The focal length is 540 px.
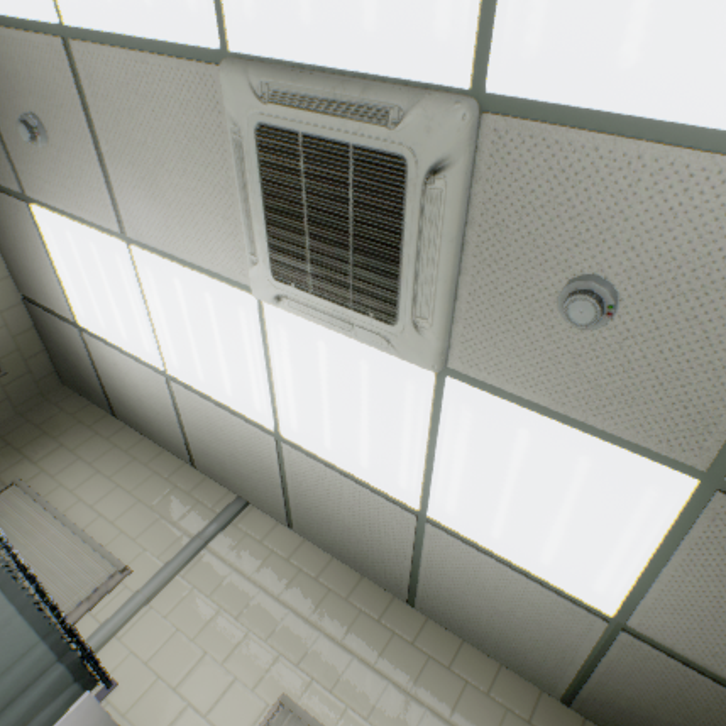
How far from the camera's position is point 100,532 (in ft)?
12.7

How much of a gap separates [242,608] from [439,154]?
3.02m

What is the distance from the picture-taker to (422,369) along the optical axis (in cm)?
226

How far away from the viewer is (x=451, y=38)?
4.98 ft

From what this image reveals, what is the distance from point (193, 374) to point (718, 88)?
3.00 m

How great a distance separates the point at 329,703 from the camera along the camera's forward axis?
3.03 metres

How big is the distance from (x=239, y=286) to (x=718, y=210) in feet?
6.62

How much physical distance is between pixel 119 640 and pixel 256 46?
332 centimetres

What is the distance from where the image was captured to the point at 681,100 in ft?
4.25

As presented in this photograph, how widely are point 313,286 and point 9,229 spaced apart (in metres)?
2.92

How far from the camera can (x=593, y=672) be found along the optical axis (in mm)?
2688

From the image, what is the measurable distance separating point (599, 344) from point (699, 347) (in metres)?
0.28

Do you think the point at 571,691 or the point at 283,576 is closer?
the point at 571,691

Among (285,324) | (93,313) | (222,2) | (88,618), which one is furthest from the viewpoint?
(93,313)

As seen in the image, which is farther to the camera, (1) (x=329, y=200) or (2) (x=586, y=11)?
(1) (x=329, y=200)

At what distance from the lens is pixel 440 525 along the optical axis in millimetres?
2798

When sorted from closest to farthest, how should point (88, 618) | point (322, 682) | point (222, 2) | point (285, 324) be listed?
point (222, 2) < point (285, 324) < point (322, 682) < point (88, 618)

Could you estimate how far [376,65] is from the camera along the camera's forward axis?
168 cm

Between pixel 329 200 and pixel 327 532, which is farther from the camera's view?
pixel 327 532

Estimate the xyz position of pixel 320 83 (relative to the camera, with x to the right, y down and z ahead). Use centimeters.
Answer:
(-14, -90, 178)

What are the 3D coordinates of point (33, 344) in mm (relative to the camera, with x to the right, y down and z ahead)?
(-2877, -158, 4728)

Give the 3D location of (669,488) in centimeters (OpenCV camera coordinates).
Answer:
(106, 44, 187)

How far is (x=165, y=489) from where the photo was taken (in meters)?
4.18
